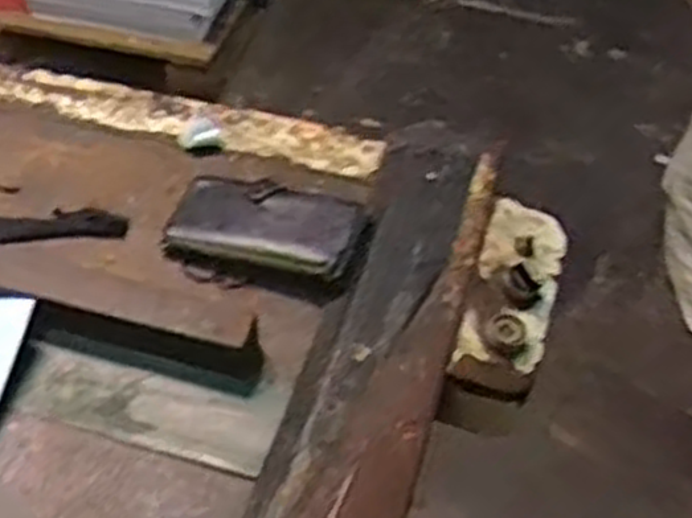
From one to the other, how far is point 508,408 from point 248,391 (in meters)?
0.188

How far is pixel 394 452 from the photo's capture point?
0.664m

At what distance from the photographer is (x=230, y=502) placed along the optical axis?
0.653m

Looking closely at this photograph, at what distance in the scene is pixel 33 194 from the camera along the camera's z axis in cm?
83.5

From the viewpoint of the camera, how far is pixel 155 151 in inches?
34.50

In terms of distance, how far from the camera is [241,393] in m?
0.728

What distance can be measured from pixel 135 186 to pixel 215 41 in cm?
133.9

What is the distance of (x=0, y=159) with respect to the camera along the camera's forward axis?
86.1 centimetres

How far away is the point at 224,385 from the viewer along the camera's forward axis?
2.397ft

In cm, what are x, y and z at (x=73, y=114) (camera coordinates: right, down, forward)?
(-25.7, -13.7, 90.7)

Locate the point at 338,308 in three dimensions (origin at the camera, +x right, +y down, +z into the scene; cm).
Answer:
(-0.8, 3.7, 74.2)

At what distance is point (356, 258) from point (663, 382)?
1076 mm

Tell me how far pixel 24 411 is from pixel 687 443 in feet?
4.008

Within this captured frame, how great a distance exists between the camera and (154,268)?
2.553 feet

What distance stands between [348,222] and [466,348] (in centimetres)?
13.6

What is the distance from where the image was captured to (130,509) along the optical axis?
649 mm

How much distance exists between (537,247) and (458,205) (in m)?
0.070

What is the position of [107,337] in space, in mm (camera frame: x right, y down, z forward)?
(-188, 62, 754)
